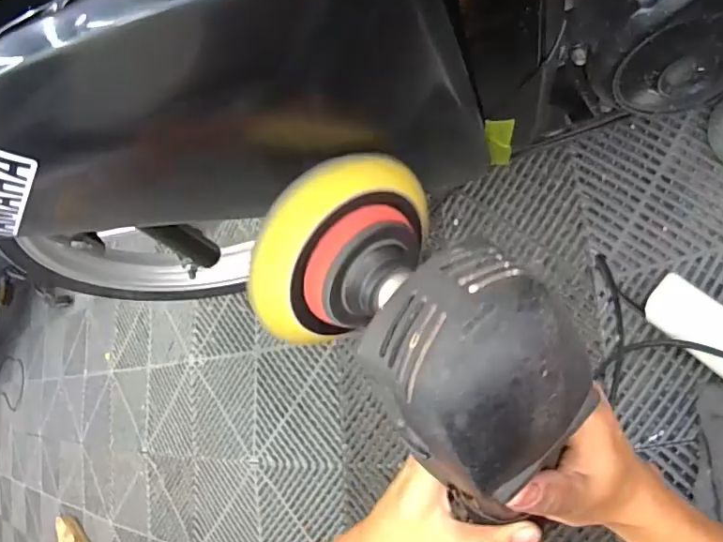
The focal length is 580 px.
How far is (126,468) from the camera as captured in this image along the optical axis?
125.5 centimetres

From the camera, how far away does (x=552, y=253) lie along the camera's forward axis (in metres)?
0.687

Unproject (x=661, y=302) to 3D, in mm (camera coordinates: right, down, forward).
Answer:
(310, 39, 541)

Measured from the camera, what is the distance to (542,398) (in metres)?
0.192

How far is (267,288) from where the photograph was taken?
9.59 inches

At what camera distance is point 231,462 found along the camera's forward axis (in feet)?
3.284

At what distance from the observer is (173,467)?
3.703 ft

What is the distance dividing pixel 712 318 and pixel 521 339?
430 millimetres

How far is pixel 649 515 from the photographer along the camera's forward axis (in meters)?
0.283

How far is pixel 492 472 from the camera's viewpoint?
204 millimetres

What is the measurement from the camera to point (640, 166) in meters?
0.626

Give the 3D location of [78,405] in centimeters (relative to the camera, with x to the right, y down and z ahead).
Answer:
(-81.5, 40.9, 151.1)

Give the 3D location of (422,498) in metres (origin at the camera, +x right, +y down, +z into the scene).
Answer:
(0.038, 0.139, 0.333)
